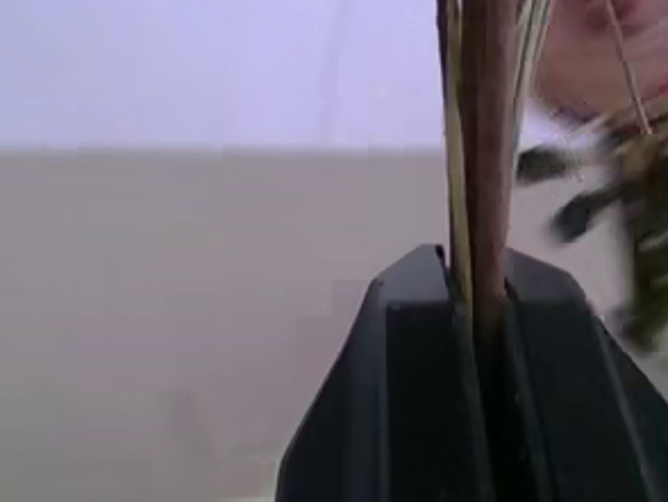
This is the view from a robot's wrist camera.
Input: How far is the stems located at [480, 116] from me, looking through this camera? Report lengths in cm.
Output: It's about 7.7 cm away.
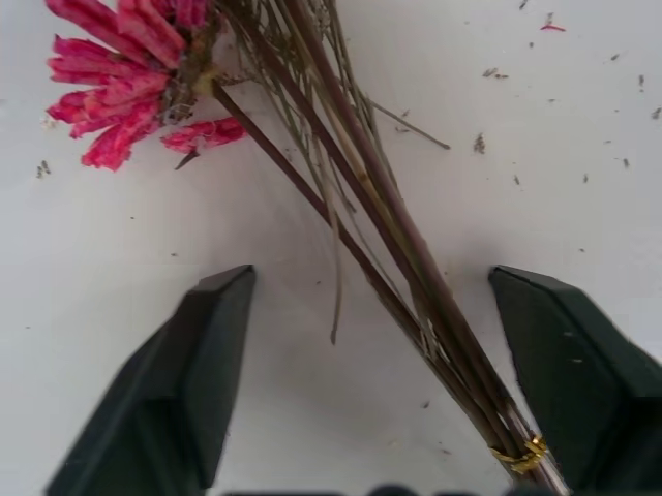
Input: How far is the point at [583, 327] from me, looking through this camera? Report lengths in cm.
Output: It's about 7.1 cm away.
